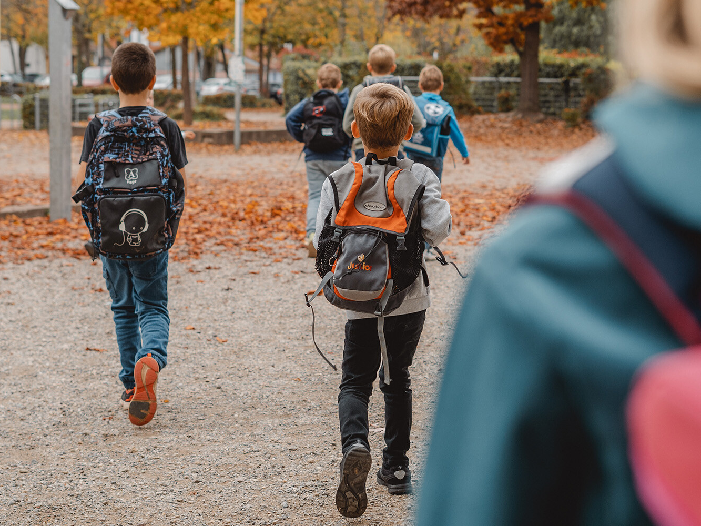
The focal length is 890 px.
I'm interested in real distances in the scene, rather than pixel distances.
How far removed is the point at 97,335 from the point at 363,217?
3.43 m

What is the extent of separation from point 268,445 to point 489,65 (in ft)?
97.2

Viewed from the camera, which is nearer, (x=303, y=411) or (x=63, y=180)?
(x=303, y=411)

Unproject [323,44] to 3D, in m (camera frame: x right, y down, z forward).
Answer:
(-1.30, -10.45, 42.50)

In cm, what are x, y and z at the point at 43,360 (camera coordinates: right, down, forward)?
(-198, 63, 581)

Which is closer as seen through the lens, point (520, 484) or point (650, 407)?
point (650, 407)

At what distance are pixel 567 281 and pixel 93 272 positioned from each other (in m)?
8.02

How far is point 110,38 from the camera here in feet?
164

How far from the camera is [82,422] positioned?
4.79 m

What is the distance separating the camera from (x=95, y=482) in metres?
4.08

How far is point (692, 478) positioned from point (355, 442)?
3137 millimetres

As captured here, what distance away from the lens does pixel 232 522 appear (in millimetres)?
3719

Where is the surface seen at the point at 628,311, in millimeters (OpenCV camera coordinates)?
(209, 37, 659)

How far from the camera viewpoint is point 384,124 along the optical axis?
376 centimetres

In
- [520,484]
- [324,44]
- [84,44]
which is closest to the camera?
[520,484]

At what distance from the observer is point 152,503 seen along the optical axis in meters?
3.88

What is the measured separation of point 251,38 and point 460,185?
3310 centimetres

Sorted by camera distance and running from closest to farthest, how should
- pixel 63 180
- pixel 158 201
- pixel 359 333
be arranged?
1. pixel 359 333
2. pixel 158 201
3. pixel 63 180

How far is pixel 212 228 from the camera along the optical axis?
10499 millimetres

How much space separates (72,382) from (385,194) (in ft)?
9.02

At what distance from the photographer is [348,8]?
40570 mm

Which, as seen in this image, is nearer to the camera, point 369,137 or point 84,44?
point 369,137

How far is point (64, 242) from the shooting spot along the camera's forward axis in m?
9.59
